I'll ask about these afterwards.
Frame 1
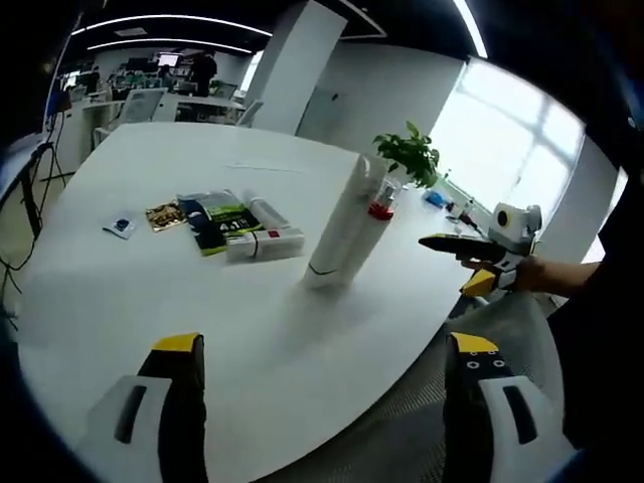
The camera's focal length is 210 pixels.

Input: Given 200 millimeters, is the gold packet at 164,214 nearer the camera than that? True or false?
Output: false
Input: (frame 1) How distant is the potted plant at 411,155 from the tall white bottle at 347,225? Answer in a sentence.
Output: They're about 911 millimeters apart.
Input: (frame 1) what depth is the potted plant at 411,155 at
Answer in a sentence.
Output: Its depth is about 939 millimeters.
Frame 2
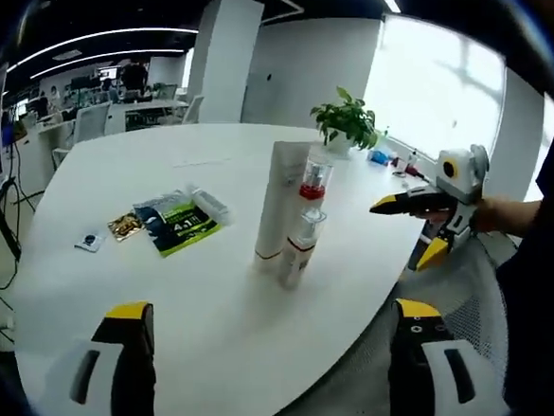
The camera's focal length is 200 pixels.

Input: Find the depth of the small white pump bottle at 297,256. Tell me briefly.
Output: Looks like 233 millimeters.
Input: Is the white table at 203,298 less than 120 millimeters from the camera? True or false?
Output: false
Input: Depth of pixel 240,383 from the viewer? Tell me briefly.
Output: About 147 millimeters.
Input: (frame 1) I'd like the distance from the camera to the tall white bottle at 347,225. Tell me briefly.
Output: Somewhere near 230 millimeters.
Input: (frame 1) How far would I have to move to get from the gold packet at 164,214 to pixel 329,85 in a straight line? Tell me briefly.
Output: Around 3906 millimeters.
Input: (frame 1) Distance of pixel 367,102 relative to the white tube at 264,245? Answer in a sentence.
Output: It comes to 3239 millimeters.
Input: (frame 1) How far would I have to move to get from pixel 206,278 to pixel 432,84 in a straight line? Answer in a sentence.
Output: I'd say 3145 millimeters.
